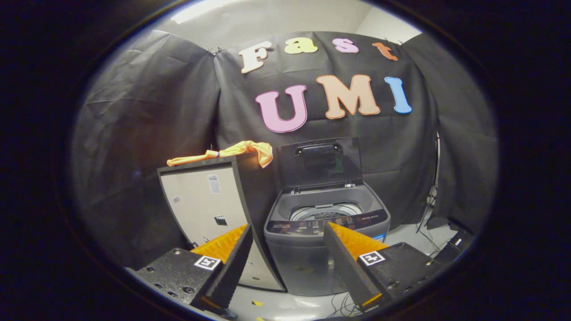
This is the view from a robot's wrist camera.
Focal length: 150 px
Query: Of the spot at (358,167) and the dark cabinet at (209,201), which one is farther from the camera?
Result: the spot at (358,167)
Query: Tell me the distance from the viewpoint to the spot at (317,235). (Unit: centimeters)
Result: approximately 31.9 centimeters
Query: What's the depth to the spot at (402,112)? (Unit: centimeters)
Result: approximately 63.4 centimeters
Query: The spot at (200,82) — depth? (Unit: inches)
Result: approximately 26.0 inches
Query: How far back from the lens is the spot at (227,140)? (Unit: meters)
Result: approximately 0.848 meters
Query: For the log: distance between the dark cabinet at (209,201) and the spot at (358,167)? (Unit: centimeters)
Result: approximately 56.9 centimeters
